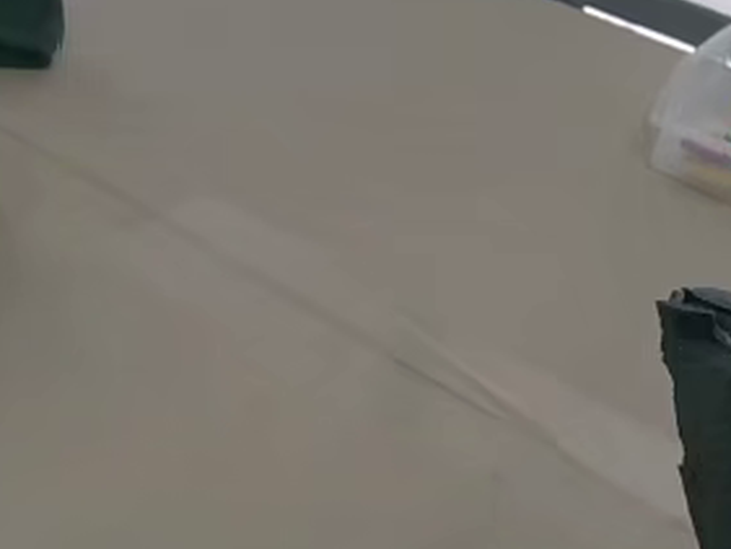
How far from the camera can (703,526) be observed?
97mm

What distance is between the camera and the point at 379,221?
38.1 centimetres

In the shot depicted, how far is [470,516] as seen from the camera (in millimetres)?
270

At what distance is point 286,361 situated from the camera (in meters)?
0.301

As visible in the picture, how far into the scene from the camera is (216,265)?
33.2 centimetres

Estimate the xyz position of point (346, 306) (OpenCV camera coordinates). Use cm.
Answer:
(-0.7, 1.0, 33.1)

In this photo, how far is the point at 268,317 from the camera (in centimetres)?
31.7

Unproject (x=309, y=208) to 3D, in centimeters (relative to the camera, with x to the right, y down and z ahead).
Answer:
(-2.1, -2.4, 37.6)

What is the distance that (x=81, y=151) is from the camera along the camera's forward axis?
14.58 inches

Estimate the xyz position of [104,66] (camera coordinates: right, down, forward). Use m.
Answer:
(-0.114, -0.092, 0.437)

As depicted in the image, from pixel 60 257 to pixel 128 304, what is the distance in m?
0.029

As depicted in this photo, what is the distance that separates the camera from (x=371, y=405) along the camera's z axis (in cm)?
29.6

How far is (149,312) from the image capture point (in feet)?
0.991
